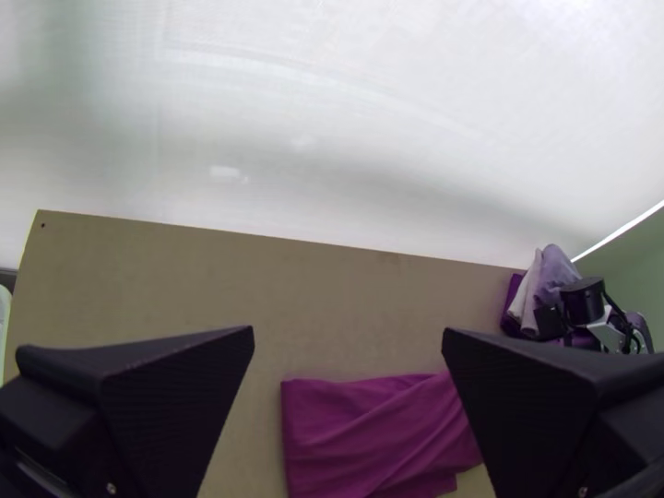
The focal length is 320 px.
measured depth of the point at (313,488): 12.4 in.
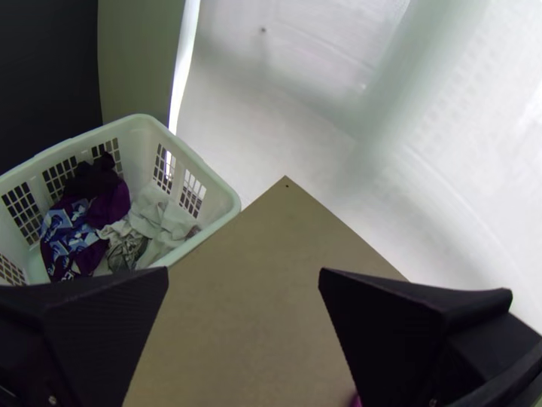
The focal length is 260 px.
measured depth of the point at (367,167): 21.2 in.
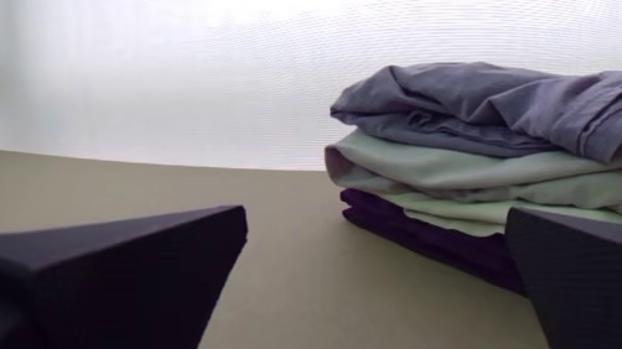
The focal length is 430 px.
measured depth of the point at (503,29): 20.9 in.
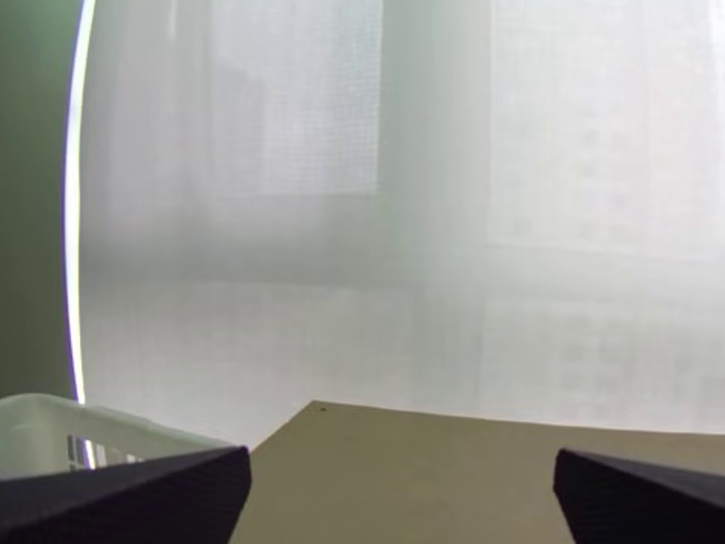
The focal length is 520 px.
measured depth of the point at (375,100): 23.7 in.
